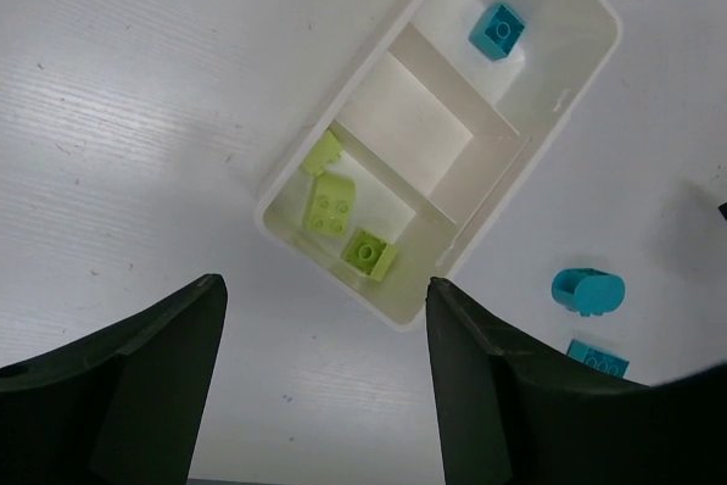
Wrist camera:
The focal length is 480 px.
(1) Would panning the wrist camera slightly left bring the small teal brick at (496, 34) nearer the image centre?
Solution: No
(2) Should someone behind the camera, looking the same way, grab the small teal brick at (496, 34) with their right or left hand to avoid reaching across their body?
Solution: Right
